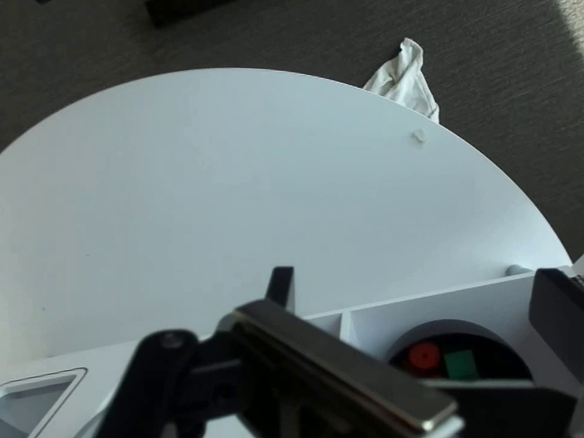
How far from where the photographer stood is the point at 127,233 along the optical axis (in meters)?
0.635

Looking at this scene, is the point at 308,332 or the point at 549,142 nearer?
the point at 308,332

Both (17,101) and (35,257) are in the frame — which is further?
(17,101)

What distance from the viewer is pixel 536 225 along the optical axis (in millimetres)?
542

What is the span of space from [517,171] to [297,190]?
1.040 m

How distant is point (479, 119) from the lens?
131.0 centimetres

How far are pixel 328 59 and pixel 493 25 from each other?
0.474 metres

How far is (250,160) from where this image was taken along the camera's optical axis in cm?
57.4

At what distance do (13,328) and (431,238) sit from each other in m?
0.641

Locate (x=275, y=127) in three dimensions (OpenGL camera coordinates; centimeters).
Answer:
(-1.9, 11.3, -55.3)

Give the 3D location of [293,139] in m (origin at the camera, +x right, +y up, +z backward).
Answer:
(0.003, 0.098, -0.556)

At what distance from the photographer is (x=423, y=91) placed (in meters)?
1.292

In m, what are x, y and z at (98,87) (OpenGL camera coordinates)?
(-0.591, 0.406, -1.436)

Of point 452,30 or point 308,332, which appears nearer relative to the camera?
point 308,332

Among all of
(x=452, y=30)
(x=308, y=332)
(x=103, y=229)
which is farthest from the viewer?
(x=452, y=30)

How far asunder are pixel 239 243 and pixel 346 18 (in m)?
0.914

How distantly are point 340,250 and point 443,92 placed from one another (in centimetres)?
90.6

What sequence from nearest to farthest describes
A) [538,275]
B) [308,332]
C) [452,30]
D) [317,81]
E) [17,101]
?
[308,332], [538,275], [317,81], [452,30], [17,101]

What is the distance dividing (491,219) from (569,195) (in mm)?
1008

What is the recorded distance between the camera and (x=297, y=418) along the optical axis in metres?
0.093

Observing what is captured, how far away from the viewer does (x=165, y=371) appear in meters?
0.094

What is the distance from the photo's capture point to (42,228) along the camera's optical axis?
2.147 feet

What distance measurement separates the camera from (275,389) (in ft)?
0.327
